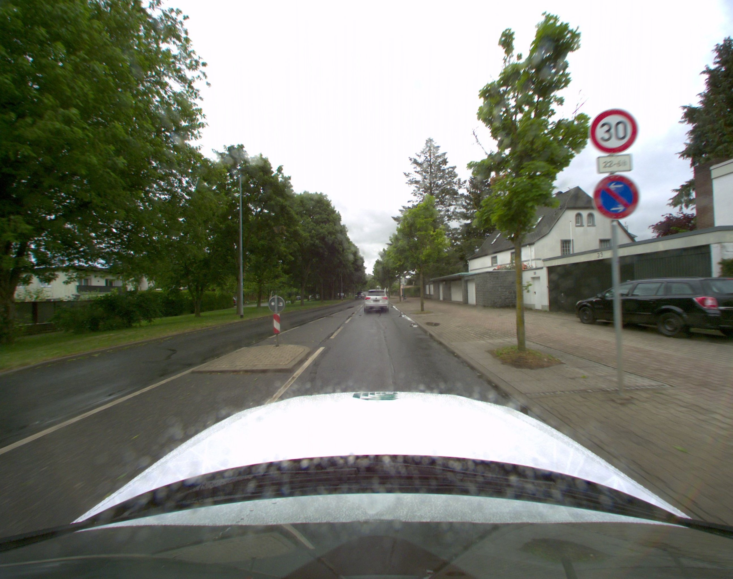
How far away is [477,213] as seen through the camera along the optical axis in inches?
267

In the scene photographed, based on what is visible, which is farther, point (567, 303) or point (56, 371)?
point (567, 303)

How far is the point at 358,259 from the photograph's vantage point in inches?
2059

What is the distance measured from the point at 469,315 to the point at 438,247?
5.03 metres

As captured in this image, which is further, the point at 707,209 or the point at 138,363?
the point at 707,209

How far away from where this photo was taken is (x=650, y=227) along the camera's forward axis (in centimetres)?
2330

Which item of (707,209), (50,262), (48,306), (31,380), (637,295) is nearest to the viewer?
(31,380)

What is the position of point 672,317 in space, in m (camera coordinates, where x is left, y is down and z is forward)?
(-7.40, 0.71, 6.74)

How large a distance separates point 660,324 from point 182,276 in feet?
88.5

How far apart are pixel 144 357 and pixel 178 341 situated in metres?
2.34

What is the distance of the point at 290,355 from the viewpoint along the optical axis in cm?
619

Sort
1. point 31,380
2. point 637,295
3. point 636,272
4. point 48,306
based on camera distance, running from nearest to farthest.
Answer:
1. point 31,380
2. point 637,295
3. point 636,272
4. point 48,306

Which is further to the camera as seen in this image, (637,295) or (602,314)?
(602,314)

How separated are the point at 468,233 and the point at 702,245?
39760 millimetres

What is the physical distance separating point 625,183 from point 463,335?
581cm

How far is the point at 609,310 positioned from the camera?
27.8 ft

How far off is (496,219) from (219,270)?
2026 cm

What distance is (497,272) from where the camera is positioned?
18127mm

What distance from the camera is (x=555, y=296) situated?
589 inches

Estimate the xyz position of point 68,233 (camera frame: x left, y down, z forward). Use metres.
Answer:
(10.36, -1.82, 9.36)

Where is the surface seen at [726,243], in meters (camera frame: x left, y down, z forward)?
(-10.09, -1.24, 7.81)

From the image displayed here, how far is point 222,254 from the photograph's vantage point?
19843 mm

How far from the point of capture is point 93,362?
6.17m
